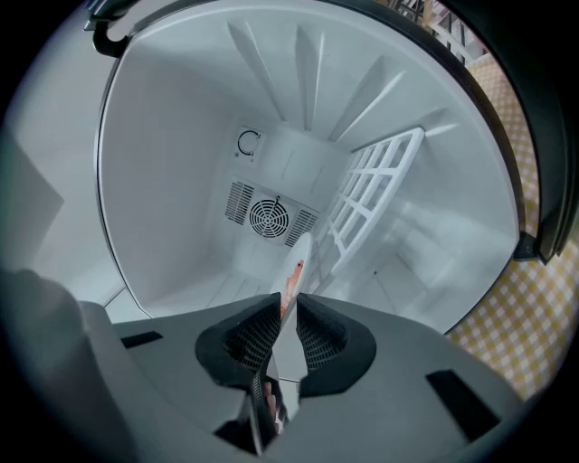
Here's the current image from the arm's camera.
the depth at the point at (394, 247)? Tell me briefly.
Measured from the camera, the point at (394, 247) is 23.1 cm away.
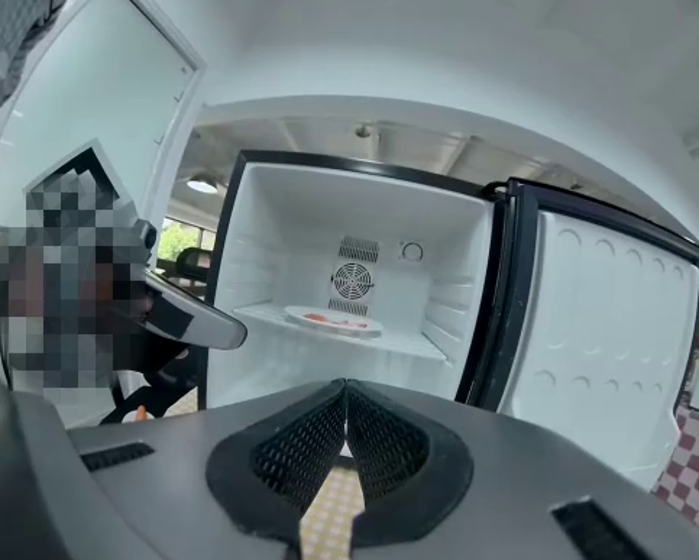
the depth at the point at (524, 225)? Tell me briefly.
Measured from the camera, the point at (524, 225) is 21.5 cm away.
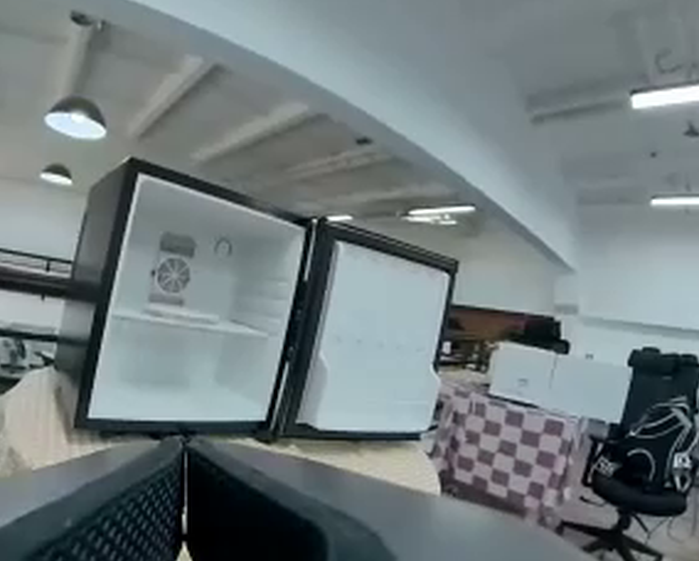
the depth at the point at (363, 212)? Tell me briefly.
Measured from the camera, the point at (363, 212) is 592.9 cm away.
